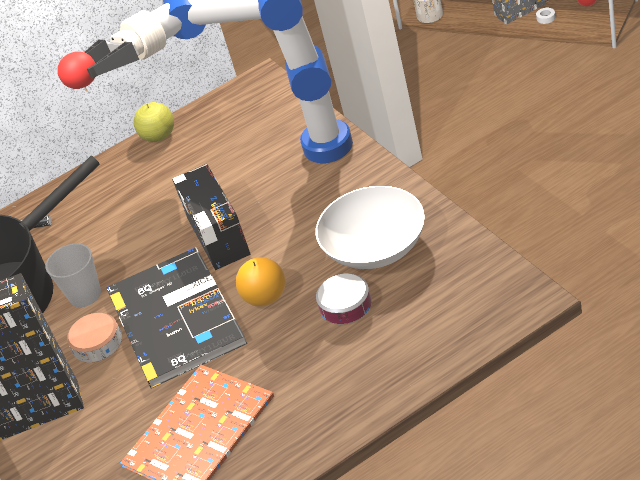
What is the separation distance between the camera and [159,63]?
111.67 inches

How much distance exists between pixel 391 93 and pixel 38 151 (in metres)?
1.085

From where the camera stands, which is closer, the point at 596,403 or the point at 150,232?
the point at 150,232

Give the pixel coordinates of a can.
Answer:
(343, 298)

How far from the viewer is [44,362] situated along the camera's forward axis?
6.571ft

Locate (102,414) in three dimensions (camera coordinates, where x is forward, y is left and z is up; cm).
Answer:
(207.0, 33.9, -27.2)

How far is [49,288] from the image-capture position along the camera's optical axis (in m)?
2.285

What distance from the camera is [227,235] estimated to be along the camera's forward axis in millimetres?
2215

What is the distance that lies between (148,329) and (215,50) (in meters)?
0.930

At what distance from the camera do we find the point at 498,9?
4051mm

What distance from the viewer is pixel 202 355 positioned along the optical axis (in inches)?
82.25

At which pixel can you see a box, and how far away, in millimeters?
(211, 216), 2205 millimeters

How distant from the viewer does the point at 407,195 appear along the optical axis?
220.7 cm

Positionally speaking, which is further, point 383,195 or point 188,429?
point 383,195

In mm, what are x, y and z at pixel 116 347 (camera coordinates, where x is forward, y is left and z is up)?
(2158, 330, -174)

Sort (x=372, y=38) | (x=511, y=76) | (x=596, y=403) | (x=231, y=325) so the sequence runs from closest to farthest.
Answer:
(x=231, y=325) < (x=596, y=403) < (x=372, y=38) < (x=511, y=76)

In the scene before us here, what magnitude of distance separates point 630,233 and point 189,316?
1541 millimetres

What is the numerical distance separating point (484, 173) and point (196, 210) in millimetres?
1537

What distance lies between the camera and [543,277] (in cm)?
207.7
